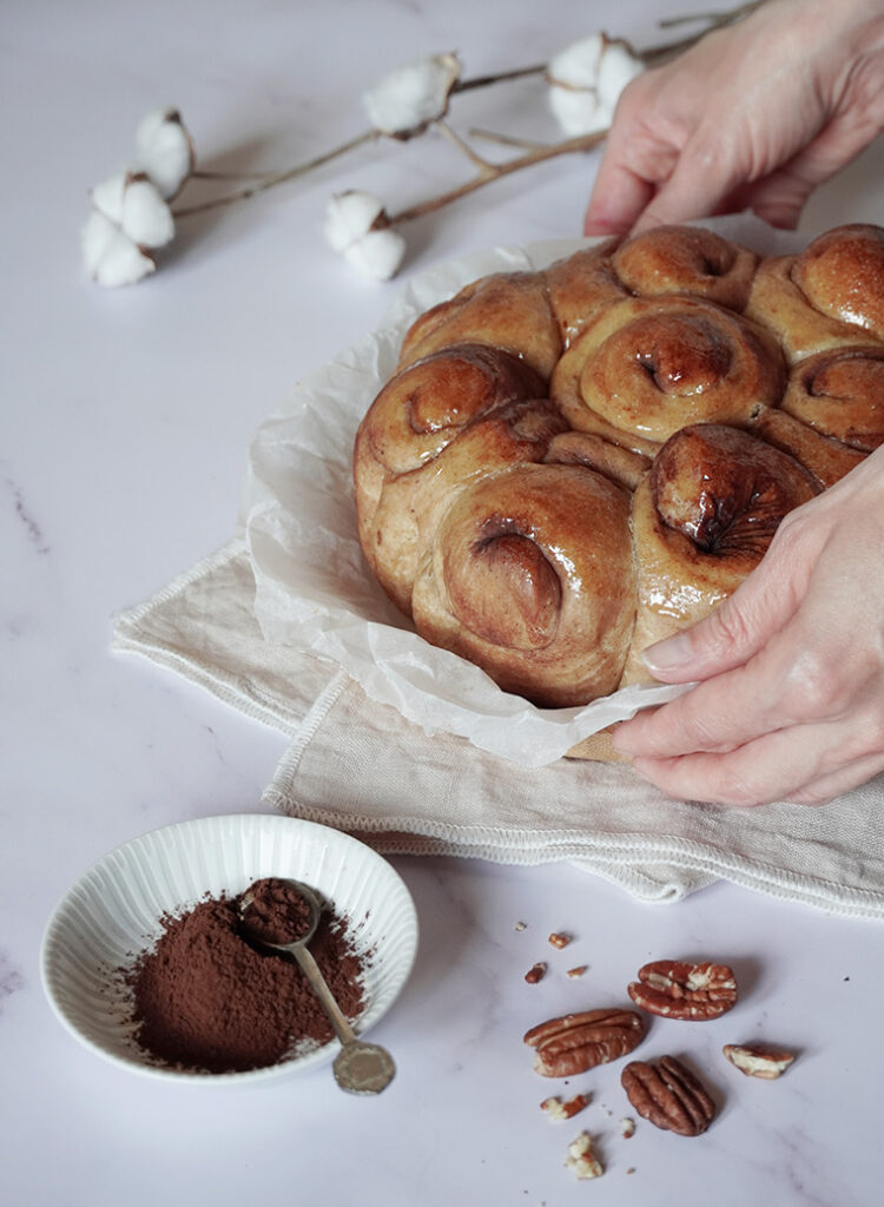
| bigger object the rose-shaped bun at column 705, row 525 | the pecan nut piece at column 584, row 1041 | The rose-shaped bun |
| the white fluted bowl at column 215, row 871 width, estimated | 12.3 centimeters |
| the pecan nut piece at column 584, row 1041 aperture needed | 1.8 centimeters |
| required jaw opening for the pile of cocoa powder at column 238, row 983 | 7.3 centimeters |
| the pecan nut piece at column 584, row 1041 camera depth | 66.5 centimeters |
| the rose-shaped bun at column 705, row 525 to the white fluted bowl at column 215, row 871 dist | 20.5 centimeters |
